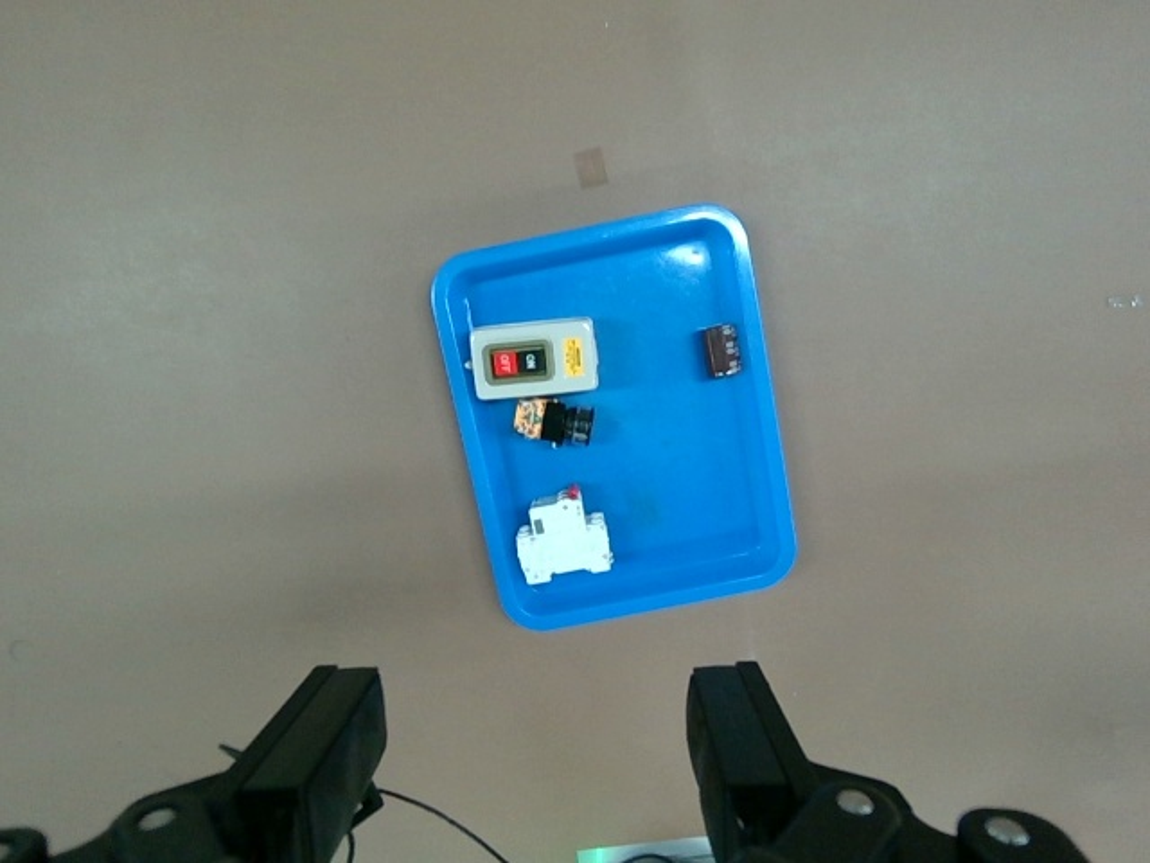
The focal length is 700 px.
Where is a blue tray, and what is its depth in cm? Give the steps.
Location: (701, 468)
Endpoints: (581, 229), (656, 608)
Span in the image = √((656 - 581)² + (608 - 229)²) = 386 px
True span ≈ 33.2 cm
Distance = focal length · true span / span in the image = 700 · 33.2 / 386 = 60.2 cm
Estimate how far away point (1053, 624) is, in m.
0.65
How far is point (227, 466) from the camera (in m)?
0.62
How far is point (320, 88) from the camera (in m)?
0.57
